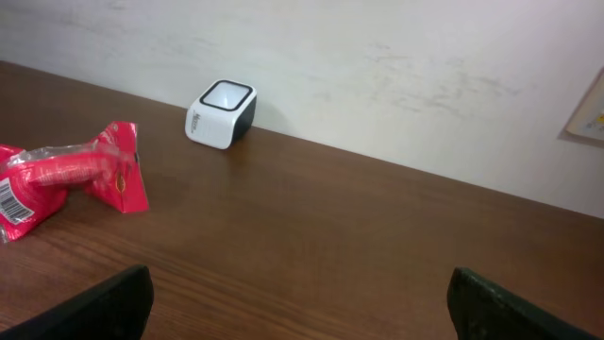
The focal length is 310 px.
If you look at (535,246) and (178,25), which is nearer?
(535,246)

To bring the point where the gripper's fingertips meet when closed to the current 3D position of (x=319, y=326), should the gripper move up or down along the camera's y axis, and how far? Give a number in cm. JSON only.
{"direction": "down", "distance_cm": 10.9}

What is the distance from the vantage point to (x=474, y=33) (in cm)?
49.9

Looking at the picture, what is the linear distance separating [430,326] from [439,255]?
4.68 inches

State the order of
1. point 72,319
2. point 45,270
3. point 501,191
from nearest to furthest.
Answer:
point 72,319 → point 45,270 → point 501,191

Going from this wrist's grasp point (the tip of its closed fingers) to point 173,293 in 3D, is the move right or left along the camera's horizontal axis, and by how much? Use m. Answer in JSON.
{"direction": "left", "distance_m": 0.115}

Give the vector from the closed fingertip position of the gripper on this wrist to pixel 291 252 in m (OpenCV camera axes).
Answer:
(-0.009, 0.061, 0.258)

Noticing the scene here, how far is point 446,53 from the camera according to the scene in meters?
0.52

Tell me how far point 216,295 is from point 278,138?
38.4 cm

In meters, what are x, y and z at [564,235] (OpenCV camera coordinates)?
(0.441, 0.111, 0.504)

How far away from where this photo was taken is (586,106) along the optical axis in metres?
0.51

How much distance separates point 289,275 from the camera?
0.32 m

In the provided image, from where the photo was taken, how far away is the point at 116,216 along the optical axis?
35.0 cm

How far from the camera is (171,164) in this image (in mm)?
466

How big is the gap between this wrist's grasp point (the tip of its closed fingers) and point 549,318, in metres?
0.06

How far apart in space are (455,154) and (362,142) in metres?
0.18

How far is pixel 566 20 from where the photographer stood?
46.8 centimetres

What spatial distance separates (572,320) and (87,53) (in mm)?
954

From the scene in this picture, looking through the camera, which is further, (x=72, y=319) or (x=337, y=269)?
(x=337, y=269)

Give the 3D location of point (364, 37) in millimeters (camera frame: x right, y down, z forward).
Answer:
(115, -232, 538)

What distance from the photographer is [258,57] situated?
59.7 centimetres

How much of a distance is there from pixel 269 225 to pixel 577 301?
0.39 m

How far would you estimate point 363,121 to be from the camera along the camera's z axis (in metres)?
0.60

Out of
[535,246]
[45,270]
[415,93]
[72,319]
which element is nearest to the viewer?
[72,319]

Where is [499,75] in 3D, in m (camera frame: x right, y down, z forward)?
(0.341, -0.160, 0.517)

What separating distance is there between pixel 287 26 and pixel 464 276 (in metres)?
0.56

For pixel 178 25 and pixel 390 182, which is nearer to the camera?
pixel 390 182
